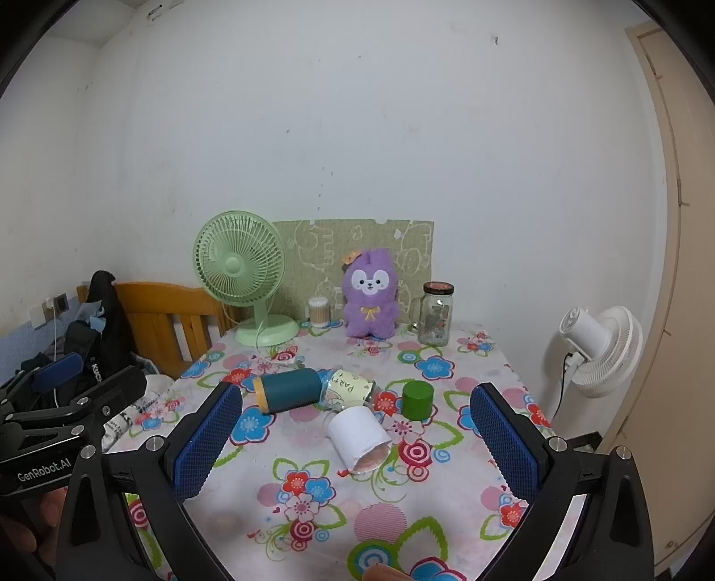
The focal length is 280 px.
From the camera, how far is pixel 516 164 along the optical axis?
0.59 m

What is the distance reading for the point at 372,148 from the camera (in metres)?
0.62

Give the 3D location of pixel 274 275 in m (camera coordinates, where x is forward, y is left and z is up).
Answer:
(0.570, 0.173, 0.065)

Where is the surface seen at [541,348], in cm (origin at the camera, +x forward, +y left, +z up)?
(75.5, -61.9, -14.1)

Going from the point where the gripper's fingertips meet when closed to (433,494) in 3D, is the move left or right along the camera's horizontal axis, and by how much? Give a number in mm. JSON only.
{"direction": "right", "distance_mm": 93}

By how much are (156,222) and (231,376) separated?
0.63m

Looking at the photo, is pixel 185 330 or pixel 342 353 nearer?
pixel 342 353

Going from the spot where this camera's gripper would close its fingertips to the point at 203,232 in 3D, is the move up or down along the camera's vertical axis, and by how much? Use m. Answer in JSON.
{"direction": "up", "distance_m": 0.196}

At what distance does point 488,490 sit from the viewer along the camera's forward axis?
0.836ft

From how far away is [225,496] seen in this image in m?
0.25

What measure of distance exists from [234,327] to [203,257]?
0.864 ft

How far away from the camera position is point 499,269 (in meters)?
0.69

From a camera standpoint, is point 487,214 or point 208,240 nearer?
point 208,240

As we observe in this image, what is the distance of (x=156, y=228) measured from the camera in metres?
0.72

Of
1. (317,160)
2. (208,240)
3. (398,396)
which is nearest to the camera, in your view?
(398,396)

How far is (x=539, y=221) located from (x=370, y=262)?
0.51 metres

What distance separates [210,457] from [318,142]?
73.0cm

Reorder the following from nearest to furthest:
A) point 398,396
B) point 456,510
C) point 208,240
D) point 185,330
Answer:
point 456,510 → point 398,396 → point 208,240 → point 185,330

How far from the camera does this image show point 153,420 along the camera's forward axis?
35.5 cm

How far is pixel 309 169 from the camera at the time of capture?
2.137 feet

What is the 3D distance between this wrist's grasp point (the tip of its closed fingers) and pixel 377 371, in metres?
0.42

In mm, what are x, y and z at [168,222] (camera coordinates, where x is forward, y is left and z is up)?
(715, 608, 274)

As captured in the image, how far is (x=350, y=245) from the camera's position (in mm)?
715

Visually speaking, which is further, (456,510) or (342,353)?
(342,353)

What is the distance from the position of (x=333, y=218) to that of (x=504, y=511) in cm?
70.9

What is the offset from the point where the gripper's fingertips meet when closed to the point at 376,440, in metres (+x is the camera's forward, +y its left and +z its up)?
(0.163, -0.024, -0.120)

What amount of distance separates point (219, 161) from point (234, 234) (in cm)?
33.4
